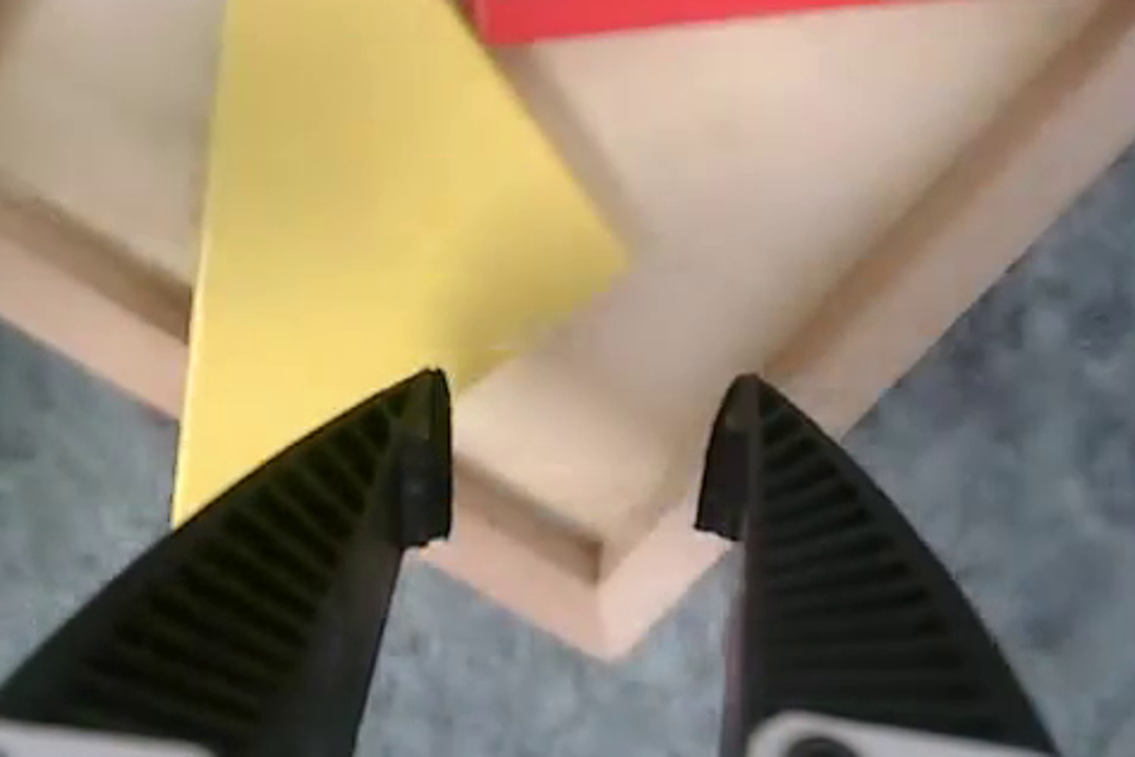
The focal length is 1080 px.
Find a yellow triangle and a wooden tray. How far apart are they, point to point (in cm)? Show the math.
Yellow triangle: at (396, 223), depth: about 13.7 cm
Wooden tray: at (822, 180), depth: about 13.6 cm
Gap in the image plane: about 5.4 cm
Depth gap = 13.7 - 13.6 = 0.1 cm
Total distance = sqrt(gap in the image plane^2 + depth gap^2) = sqrt(5.4^2 + 0.1^2) = 5.4 cm
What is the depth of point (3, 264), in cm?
14.0
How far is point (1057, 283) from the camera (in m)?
0.142
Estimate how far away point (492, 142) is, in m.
0.133
